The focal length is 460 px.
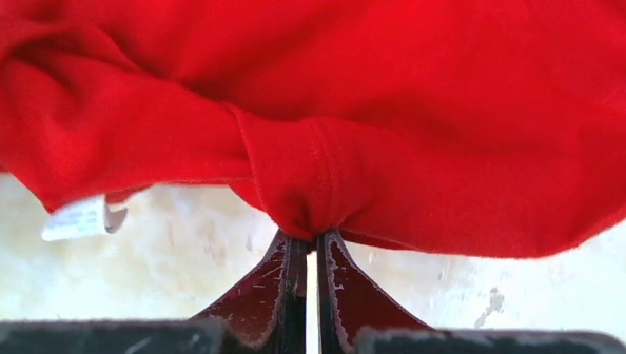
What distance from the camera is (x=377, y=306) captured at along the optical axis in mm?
82

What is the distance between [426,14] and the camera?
18.7cm

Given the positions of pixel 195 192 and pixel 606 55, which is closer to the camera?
pixel 606 55

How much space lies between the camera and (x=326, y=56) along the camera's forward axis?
19.6 centimetres

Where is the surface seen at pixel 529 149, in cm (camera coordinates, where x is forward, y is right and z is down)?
(18.1, 8.7, -1.1)

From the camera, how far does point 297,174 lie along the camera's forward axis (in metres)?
0.14

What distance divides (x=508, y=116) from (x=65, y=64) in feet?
0.61

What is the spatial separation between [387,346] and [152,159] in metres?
0.15

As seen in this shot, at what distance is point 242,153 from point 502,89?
0.11 metres

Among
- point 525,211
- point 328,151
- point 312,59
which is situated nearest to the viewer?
point 328,151

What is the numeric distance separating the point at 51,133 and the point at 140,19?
0.06m

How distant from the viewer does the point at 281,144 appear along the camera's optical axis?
5.95 inches

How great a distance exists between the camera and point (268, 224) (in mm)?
210

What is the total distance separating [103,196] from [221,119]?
0.177ft

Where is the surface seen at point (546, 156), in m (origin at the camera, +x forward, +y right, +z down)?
(0.179, 0.093, -0.008)

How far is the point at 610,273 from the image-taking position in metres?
0.19

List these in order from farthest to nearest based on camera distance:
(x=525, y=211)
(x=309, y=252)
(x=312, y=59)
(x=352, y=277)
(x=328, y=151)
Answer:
(x=312, y=59), (x=525, y=211), (x=328, y=151), (x=309, y=252), (x=352, y=277)

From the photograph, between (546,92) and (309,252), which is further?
(546,92)

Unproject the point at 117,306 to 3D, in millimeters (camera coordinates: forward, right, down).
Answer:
(224, -95, 63)

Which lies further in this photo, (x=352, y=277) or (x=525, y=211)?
(x=525, y=211)

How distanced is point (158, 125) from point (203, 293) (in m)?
0.09

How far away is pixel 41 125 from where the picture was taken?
17.9 cm

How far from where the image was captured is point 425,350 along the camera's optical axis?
0.03 metres
